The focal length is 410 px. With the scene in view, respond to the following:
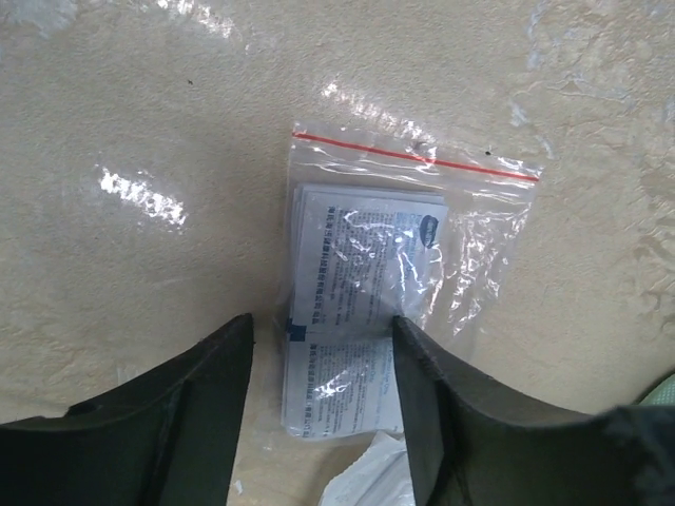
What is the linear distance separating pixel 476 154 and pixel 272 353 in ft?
0.339

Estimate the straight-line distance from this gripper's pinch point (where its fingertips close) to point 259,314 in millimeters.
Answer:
23

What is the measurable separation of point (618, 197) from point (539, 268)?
0.132ft

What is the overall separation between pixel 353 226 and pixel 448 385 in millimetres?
65

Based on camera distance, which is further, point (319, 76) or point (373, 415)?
point (373, 415)

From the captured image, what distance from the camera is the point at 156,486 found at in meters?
0.070

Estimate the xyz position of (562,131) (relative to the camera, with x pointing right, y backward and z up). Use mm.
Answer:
(78, -145, 45)

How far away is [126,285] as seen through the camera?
13.8 centimetres

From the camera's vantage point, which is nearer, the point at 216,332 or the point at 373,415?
the point at 216,332

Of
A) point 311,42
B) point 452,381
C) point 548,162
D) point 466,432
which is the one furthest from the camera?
point 548,162

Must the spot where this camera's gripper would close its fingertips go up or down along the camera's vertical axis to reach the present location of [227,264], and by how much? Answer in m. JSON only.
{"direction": "up", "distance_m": 0.022}

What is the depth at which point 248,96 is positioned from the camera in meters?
0.124

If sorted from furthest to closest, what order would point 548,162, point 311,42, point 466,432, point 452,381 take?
point 548,162 > point 311,42 > point 452,381 > point 466,432

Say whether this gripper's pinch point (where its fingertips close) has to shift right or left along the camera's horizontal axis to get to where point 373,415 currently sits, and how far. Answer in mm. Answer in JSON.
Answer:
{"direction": "right", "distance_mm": 20}

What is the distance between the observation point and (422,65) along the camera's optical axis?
130mm

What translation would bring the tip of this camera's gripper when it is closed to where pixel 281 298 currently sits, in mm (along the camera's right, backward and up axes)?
(-15, 0, 9)

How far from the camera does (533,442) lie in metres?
0.044

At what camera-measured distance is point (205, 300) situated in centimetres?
14.4

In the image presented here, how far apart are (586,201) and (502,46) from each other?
6.7 centimetres

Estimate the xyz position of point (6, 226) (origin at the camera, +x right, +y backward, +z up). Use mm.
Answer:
(-104, -125, 9)

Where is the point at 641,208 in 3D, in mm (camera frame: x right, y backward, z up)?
(118, -161, 19)

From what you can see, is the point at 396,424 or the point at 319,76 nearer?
the point at 319,76

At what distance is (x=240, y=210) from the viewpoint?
13.5 cm

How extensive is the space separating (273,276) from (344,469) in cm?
9.8

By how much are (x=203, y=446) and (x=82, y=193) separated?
8.6 centimetres

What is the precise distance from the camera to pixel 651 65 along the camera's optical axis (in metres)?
0.142

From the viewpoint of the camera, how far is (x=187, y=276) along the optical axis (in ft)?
0.459
